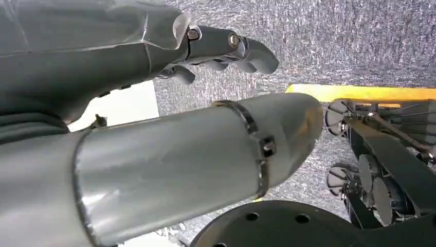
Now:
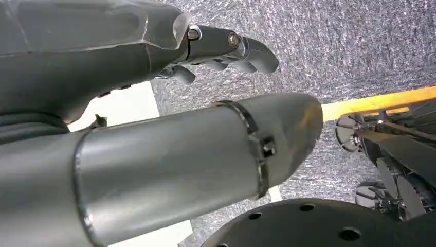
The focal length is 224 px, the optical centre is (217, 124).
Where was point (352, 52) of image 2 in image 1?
[363, 37]
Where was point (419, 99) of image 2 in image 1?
[412, 98]
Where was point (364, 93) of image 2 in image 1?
[363, 82]
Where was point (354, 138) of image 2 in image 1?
[342, 125]
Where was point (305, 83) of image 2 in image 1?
[307, 60]
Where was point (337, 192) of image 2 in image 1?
[312, 167]
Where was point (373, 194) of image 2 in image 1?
[344, 175]
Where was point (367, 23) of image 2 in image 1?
[388, 8]
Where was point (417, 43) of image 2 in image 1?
[430, 42]
